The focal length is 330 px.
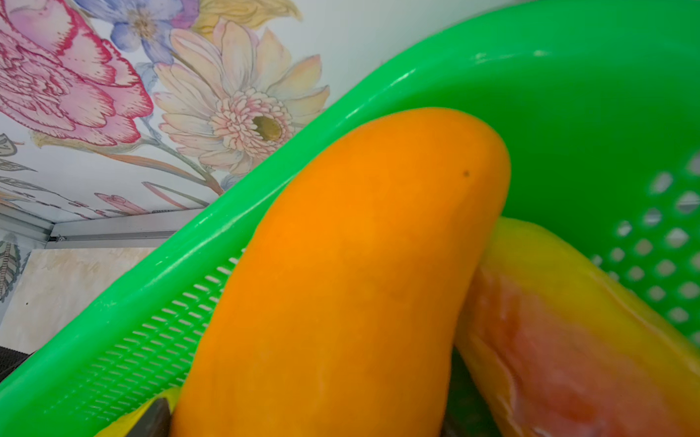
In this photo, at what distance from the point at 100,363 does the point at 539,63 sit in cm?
20.7

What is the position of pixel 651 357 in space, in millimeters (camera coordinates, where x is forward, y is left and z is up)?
(94, -75, -33)

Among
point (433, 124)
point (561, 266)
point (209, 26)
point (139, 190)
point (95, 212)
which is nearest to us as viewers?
point (433, 124)

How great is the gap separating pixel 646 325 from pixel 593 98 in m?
0.058

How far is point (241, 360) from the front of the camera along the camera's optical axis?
7.0 centimetres

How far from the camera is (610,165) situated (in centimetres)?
10.6

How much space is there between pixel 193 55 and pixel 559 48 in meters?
0.141

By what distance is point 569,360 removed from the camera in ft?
0.318

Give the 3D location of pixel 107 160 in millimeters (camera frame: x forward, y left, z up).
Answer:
(248, 199, 45)

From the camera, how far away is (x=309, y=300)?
71 mm

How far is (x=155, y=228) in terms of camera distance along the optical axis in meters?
0.335

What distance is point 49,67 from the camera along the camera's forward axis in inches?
6.34

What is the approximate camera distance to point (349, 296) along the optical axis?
0.070 m

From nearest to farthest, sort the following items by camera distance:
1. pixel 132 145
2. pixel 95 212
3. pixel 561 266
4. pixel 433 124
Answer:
pixel 433 124, pixel 561 266, pixel 132 145, pixel 95 212

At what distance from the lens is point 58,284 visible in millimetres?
374

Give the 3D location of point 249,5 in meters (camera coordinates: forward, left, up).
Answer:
(0.128, 0.040, 0.077)

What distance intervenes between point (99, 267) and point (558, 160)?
1.393 ft

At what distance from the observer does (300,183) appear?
88 millimetres

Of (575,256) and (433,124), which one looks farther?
(575,256)

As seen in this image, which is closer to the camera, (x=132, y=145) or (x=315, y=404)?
(x=315, y=404)

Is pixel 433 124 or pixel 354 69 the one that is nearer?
pixel 433 124

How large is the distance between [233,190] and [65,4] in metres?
0.106

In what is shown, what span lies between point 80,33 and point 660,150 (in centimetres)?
21.8
